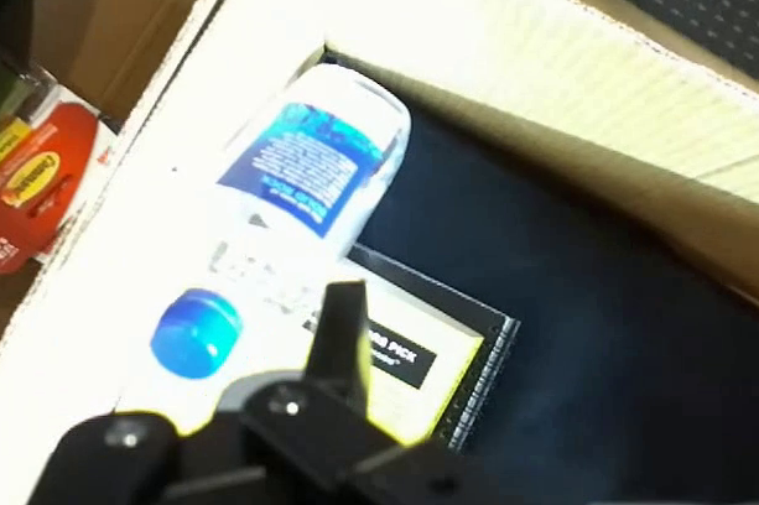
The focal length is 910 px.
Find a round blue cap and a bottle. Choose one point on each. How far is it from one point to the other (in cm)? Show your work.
Round blue cap: pixel (199, 324), depth ≈ 33.2 cm
Bottle: pixel (315, 157), depth ≈ 38.6 cm
Offset across the image ≈ 7.4 cm
Depth offset = 38.6 - 33.2 = 5.4 cm
Distance = √(offset across the image² + depth offset²) = √(7.4² + 5.4²) = 9.2 cm
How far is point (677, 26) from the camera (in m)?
1.14
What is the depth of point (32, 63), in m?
0.52
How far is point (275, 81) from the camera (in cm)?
41.4
